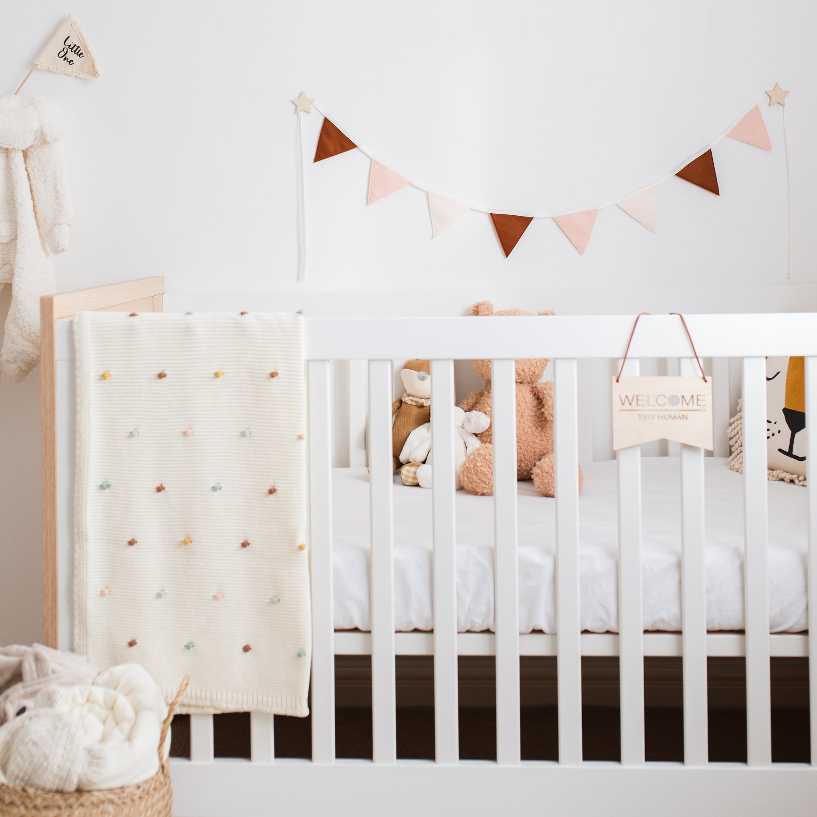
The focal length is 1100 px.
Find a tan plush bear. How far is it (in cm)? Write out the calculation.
Position in the image: (526, 423)
Opposite edges: (511, 309), (518, 478)
Size in the image = √((518 - 511)² + (478 - 309)²) = 169 px
Physical size ≈ 28.1 cm
Distance = focal length · physical size / size in the image = 1100 · 28.1 / 169 = 182.9 cm
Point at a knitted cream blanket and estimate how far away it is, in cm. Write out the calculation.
Position in the image: (195, 505)
Opposite edges: (175, 315), (215, 710)
Size in the image = √((215 - 175)² + (710 - 315)²) = 397 px
Physical size ≈ 51.4 cm
Distance = focal length · physical size / size in the image = 1100 · 51.4 / 397 = 142.4 cm
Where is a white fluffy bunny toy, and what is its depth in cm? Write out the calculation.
Position in the image: (424, 451)
Opposite edges: (400, 474), (487, 416)
Size in the image = √((487 - 400)² + (474 - 416)²) = 105 px
Physical size ≈ 17.7 cm
Distance = focal length · physical size / size in the image = 1100 · 17.7 / 105 = 185.4 cm
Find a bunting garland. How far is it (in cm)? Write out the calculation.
Position in the image: (566, 219)
Opposite edges: (300, 190), (786, 170)
Size in the image = √((786 - 300)² + (190 - 170)²) = 486 px
Physical size ≈ 87.1 cm
Distance = focal length · physical size / size in the image = 1100 · 87.1 / 486 = 197.1 cm
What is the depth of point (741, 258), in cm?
197.9
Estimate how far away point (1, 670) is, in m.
1.39
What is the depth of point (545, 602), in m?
1.45
